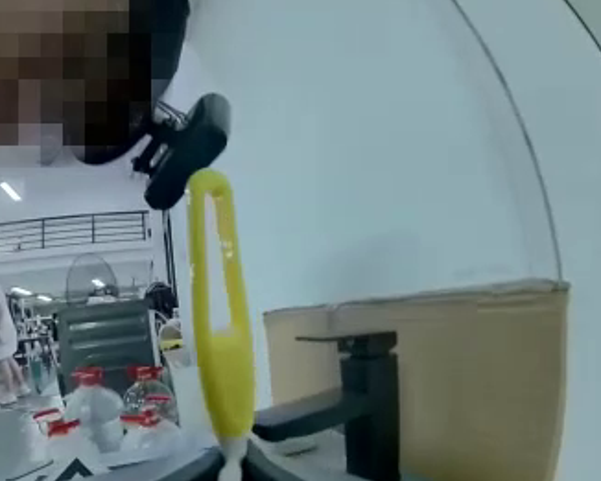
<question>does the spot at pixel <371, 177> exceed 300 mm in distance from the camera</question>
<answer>yep</answer>
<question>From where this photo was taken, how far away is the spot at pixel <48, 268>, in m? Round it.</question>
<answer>4.91 m</answer>
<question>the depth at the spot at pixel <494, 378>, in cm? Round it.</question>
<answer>22 cm</answer>
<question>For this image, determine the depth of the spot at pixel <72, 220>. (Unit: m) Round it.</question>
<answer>5.48 m</answer>
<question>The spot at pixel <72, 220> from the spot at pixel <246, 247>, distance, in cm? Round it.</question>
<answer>702 cm</answer>
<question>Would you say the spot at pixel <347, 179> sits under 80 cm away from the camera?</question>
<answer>yep</answer>
